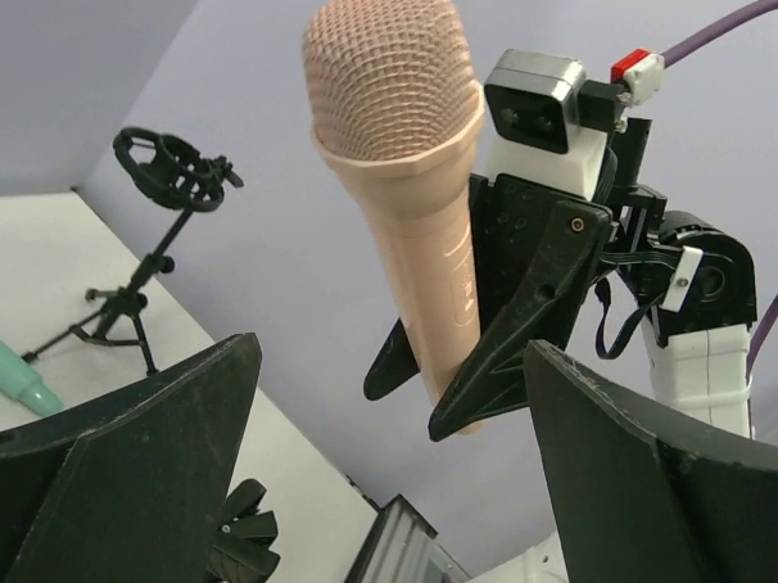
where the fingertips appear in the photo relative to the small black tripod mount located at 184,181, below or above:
Below
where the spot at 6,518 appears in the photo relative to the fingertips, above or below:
Below
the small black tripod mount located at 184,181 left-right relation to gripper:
Left
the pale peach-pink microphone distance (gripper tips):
71 mm
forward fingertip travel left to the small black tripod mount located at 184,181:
255 mm
